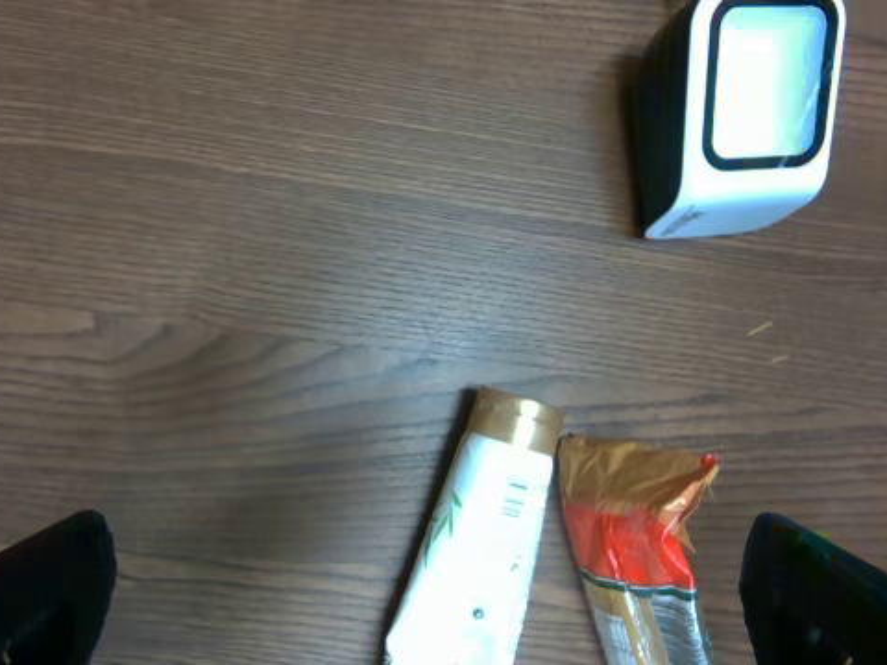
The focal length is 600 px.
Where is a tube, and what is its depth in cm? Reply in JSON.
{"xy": [457, 627], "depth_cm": 29.9}
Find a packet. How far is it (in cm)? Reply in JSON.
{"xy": [632, 483], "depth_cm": 32.3}
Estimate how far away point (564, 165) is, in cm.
37.1
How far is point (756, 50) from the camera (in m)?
0.301
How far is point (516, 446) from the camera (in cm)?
30.7
